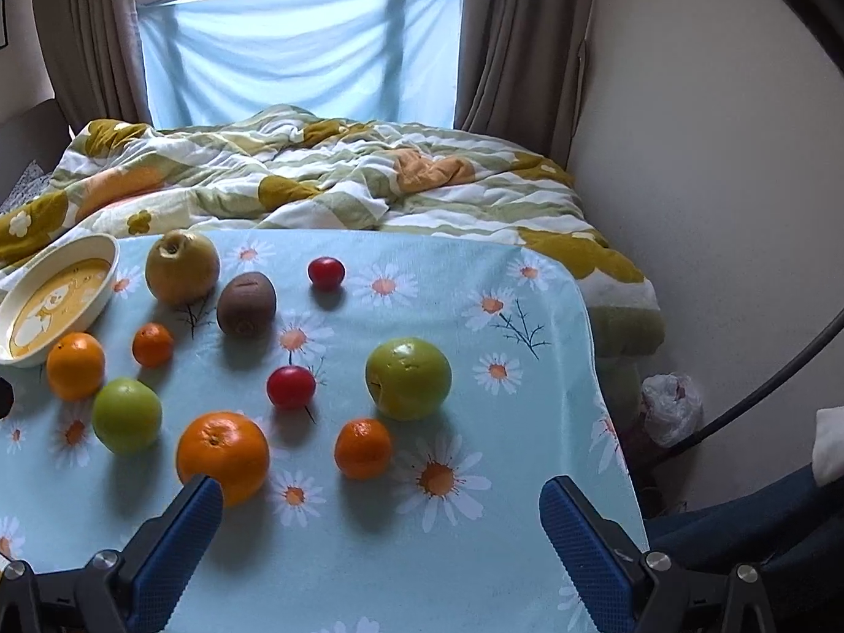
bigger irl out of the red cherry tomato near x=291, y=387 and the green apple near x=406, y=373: the green apple
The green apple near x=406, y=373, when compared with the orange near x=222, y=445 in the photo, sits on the right.
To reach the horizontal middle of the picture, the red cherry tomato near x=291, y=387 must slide right.
